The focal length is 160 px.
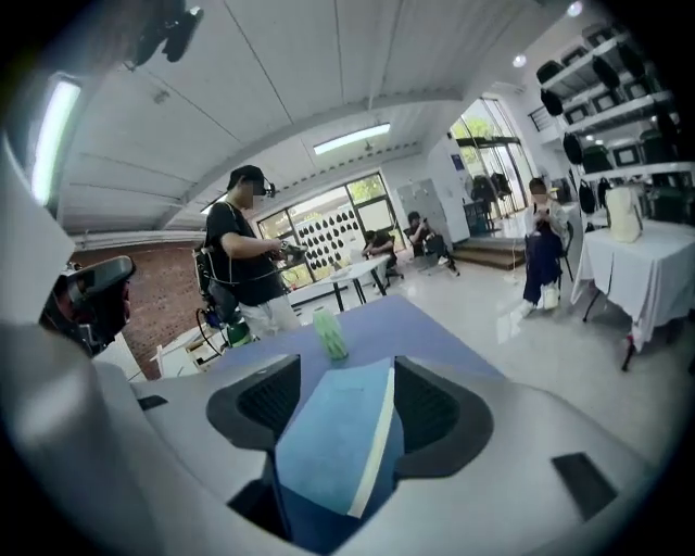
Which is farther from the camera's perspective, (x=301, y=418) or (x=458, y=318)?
(x=458, y=318)

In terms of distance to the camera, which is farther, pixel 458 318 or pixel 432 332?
pixel 458 318

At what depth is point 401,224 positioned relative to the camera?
3902 mm

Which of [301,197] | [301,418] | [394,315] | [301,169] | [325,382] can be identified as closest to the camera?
[301,418]

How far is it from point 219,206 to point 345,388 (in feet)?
3.090

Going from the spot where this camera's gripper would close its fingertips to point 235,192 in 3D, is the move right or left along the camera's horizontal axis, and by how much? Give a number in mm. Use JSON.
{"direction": "left", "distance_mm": 631}

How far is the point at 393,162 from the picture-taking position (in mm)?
3551

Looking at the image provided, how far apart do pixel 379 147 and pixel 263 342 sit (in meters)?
4.211

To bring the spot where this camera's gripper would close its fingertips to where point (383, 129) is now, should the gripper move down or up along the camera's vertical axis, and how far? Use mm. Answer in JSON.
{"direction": "up", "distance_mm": 2237}

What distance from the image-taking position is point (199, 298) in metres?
2.887

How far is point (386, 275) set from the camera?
10.506 feet

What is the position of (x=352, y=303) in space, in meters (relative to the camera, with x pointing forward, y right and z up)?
(3.073, 0.128, -0.521)

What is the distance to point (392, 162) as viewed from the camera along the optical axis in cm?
355.2

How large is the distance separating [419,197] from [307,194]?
8.929 feet

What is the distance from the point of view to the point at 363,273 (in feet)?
4.847

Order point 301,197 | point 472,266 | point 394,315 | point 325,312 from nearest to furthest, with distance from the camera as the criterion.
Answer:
point 325,312
point 394,315
point 472,266
point 301,197

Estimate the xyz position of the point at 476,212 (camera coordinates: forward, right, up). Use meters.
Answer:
(3.480, 3.405, 1.661)

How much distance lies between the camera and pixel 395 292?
2.797 meters

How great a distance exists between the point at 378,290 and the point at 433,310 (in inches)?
51.15

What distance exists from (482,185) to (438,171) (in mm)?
1328

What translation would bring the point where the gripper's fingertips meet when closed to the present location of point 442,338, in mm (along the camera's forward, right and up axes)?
(184, 200, -72)

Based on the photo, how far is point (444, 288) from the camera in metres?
2.209

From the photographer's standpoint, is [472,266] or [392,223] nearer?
[472,266]

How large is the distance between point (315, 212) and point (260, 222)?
162.3cm

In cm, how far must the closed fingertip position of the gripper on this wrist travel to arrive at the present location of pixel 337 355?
27.0

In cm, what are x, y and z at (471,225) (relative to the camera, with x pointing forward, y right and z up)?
(355.4, 326.3, 131.0)

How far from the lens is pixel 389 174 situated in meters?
3.637
